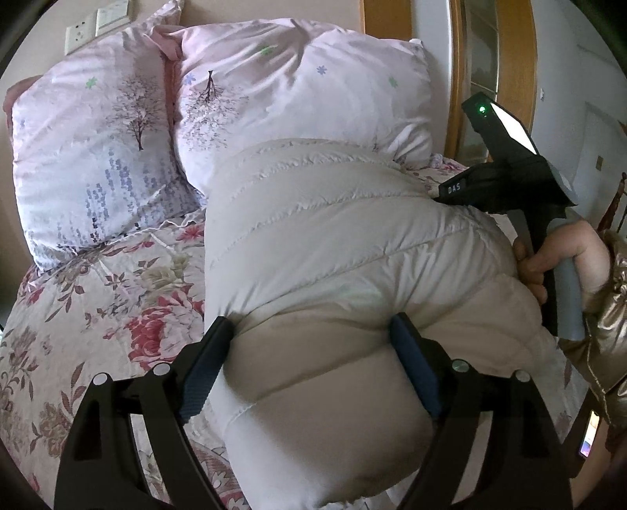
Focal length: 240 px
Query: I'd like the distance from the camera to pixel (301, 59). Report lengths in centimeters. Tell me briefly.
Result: That's 31.2 centimeters.
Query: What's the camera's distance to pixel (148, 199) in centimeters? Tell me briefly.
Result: Approximately 30.7 centimeters.
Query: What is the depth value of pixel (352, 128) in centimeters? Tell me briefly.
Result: I'd say 35.3 centimeters.
